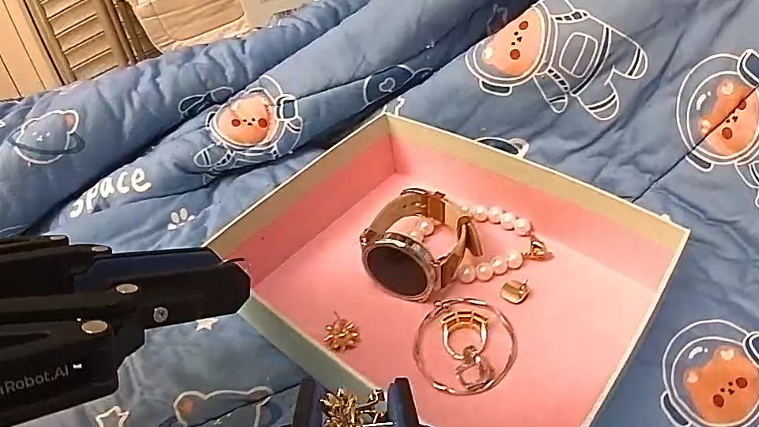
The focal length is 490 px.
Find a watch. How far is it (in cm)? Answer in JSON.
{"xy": [398, 261], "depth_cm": 24.1}
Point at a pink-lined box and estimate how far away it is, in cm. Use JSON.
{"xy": [587, 311], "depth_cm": 22.8}
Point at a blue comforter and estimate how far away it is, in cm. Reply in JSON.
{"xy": [723, 61], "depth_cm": 20.4}
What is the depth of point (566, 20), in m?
0.24
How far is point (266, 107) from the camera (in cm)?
33.8
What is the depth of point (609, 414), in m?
0.19
